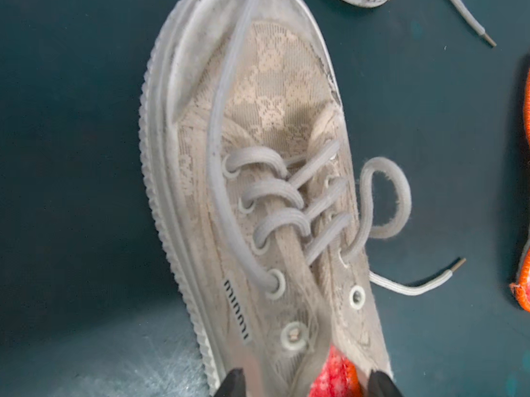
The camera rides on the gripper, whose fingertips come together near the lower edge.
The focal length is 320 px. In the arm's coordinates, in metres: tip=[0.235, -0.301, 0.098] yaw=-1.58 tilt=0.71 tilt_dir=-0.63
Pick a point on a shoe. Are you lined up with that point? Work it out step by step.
Shoe: at (262, 227)
Where the gripper would land, going straight down: (309, 395)
Gap right in the image ≈ -0.010 m
Gap up in the image ≈ 0.047 m
Image right, in the arm's axes = (cos(yaw), sin(yaw)) = (cos(-1.58), sin(-1.58)) = (-0.009, -1.000)
Image up, in the arm's axes = (-sin(yaw), cos(yaw)) = (1.000, -0.009)
Move = gap right × image right + gap up × image up = -0.010 × (-0.009, -1.000) + 0.047 × (1.000, -0.009) = (0.047, 0.010) m
New position = tip + move = (0.235, -0.301) + (0.047, 0.010) = (0.282, -0.291) m
Distance to move = √(0.047² + 0.010²) = 0.048 m
Lined up (within 0.02 m)? 0.048 ≥ 0.02, so no
